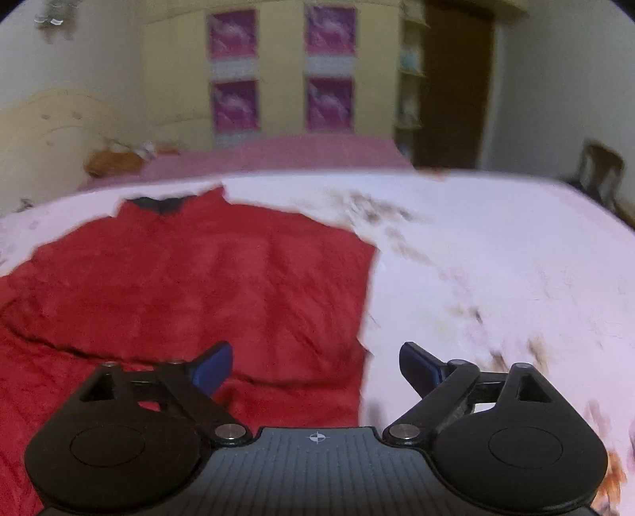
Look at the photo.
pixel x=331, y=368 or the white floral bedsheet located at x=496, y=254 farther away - The white floral bedsheet located at x=496, y=254.
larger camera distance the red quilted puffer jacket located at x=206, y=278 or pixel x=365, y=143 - Pixel x=365, y=143.
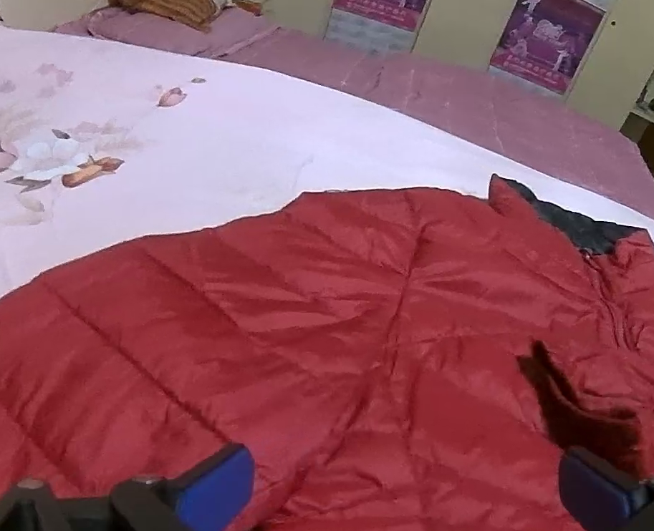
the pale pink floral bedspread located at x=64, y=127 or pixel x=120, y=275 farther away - The pale pink floral bedspread located at x=64, y=127.
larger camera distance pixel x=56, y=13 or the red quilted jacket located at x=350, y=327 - Pixel x=56, y=13.
